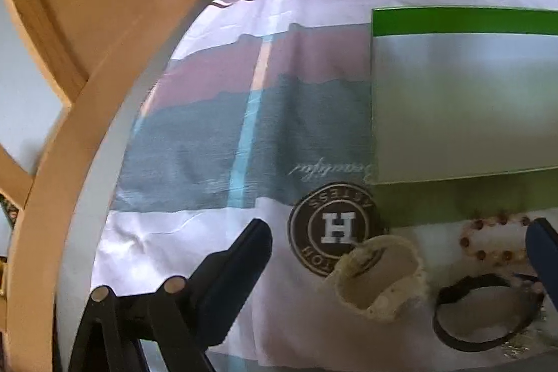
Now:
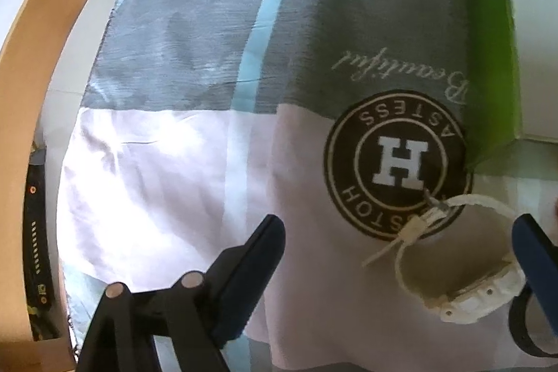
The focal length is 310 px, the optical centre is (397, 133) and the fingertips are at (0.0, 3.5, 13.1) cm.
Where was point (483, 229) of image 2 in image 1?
[402, 264]
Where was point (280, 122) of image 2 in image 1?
[257, 210]
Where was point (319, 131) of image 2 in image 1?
[283, 213]
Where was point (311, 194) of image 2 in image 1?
[281, 252]
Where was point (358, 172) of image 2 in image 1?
[311, 237]
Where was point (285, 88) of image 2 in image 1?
[260, 189]
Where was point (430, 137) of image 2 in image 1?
[355, 209]
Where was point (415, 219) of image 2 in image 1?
[344, 256]
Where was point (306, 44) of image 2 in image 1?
[270, 160]
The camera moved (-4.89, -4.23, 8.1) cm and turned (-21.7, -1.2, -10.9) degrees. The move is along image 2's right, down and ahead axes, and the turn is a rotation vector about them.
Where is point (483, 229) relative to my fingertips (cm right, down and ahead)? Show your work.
Match in image 1: (402, 264)
Lens distortion: small
With the camera's turn undone = (402, 264) rotated by (21.7, 1.2, 10.9) degrees = (396, 139)
Parallax in y = 139 − 229 = -90 px
Pixels from centre = 139 − 133 = 6 px
Depth = (focal length × move down − pixels from centre × move ahead) ÷ parallax = (310 × (-4.23) − 6 × 8.1) ÷ (-90) = (-1311.3 − 48.6) ÷ (-90) = -1359.9 ÷ (-90) = 15.1 cm
Right of the camera ≈ 4.5 cm
Down from the camera ≈ 5.0 cm
Offset = (right, down, depth) − fingertips = (4.5, 5.0, 15.1) − (0.0, 3.5, 13.1) = (4.5, 1.5, 2.0) cm
Would closing now pinch that exact spot? no
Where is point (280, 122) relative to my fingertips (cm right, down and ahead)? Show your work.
Match in image 1: (257, 210)
Lens distortion: too large to triangulate
Depth ≈ 15.0 cm
Right of the camera ≈ -6.0 cm
Down from the camera ≈ -0.5 cm
Offset = (right, down, depth) − fingertips = (-6.0, -0.5, 15.0) − (0.0, 3.5, 13.1) = (-6.0, -4.0, 1.9) cm
Would closing now pinch that exact spot? no
